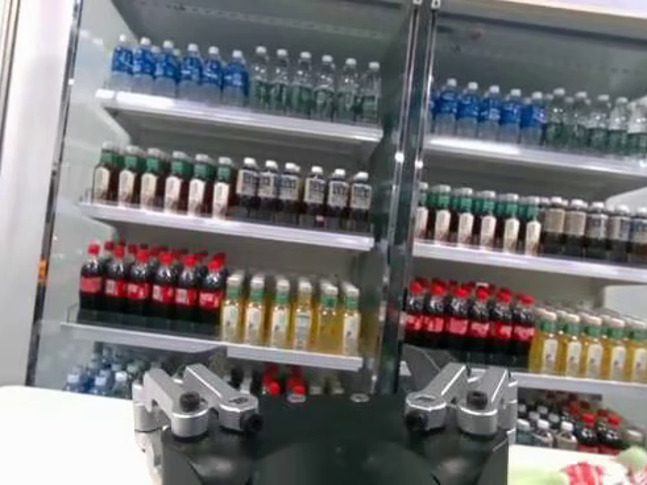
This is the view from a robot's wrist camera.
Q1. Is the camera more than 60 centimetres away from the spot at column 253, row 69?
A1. yep

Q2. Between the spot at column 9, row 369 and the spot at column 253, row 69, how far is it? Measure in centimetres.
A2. roughly 163.7 centimetres

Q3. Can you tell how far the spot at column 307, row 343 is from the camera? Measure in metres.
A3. That's 1.299 metres.

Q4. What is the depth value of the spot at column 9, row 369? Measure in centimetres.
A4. Close to 177.7 centimetres.

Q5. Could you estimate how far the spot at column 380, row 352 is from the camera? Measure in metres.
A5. It's about 1.218 metres away.

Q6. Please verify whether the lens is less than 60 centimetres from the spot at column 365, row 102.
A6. nope

